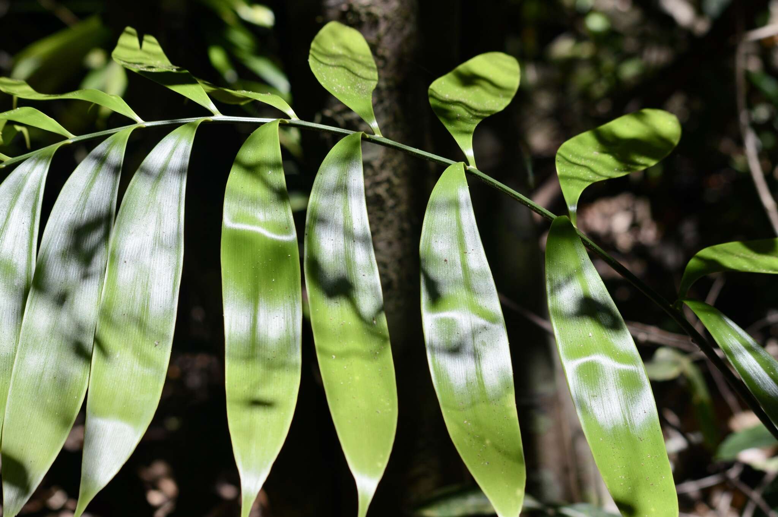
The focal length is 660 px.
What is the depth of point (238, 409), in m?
0.232
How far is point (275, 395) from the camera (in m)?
0.234
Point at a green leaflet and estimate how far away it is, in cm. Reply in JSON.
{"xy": [259, 307], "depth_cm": 24.6}
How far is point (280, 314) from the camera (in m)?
0.247
